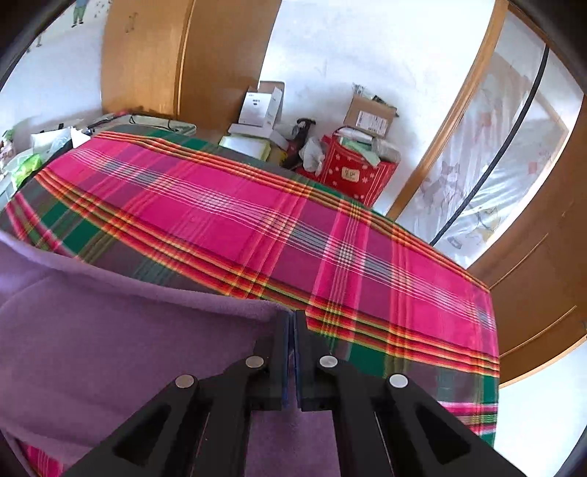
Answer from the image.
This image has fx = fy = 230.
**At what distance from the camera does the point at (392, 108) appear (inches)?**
That's 28.8 in.

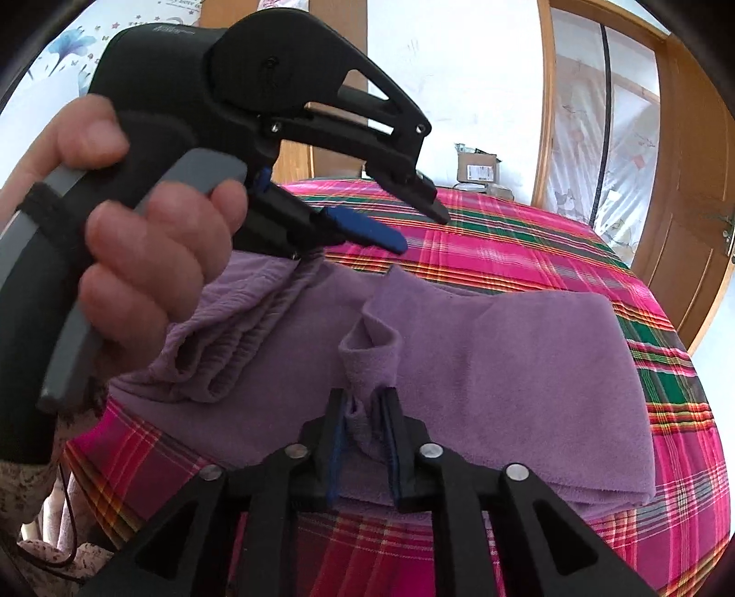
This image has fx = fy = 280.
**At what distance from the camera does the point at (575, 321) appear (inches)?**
That's 5.7 in.

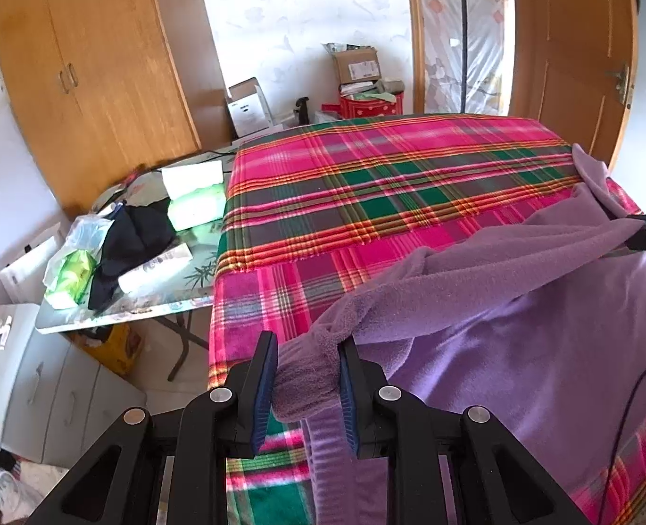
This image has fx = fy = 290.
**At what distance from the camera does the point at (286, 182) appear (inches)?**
That's 15.8 in.

